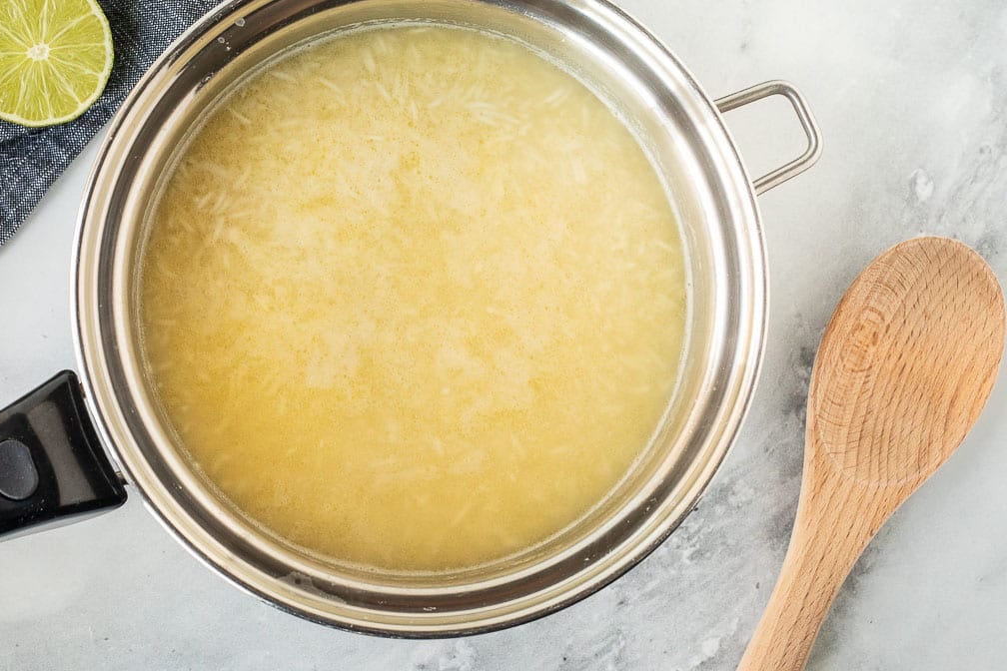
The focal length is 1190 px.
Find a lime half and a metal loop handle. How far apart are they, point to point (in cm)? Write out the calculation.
Lime half: at (36, 51), depth: about 37.1 cm
Metal loop handle: at (802, 120), depth: about 36.1 cm
Offset in the image plane: about 23.6 cm
Depth offset = 37.1 - 36.1 = 1.0 cm
Distance = sqrt(offset in the image plane^2 + depth offset^2) = sqrt(23.6^2 + 1.0^2) = 23.6 cm
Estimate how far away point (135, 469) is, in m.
0.335
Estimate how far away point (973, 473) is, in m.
0.423
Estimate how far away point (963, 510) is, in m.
0.423
